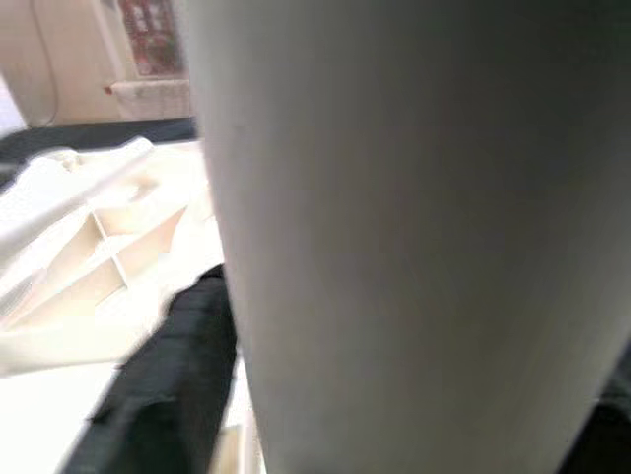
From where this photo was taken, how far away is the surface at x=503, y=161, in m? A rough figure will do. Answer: 0.04 metres
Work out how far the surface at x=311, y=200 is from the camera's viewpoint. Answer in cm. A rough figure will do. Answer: 5 centimetres
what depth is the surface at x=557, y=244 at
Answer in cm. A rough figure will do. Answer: 5 centimetres
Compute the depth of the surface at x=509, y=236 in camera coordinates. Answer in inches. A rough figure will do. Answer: 2 inches
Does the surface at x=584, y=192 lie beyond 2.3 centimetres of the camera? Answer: yes
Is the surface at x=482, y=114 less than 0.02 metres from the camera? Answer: no
